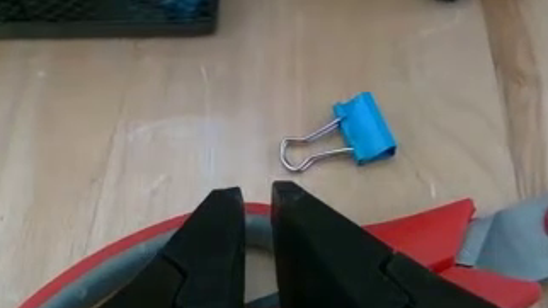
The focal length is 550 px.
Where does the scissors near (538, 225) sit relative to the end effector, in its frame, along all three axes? 59 millimetres right, then 6 millimetres down, then 0 millimetres forward
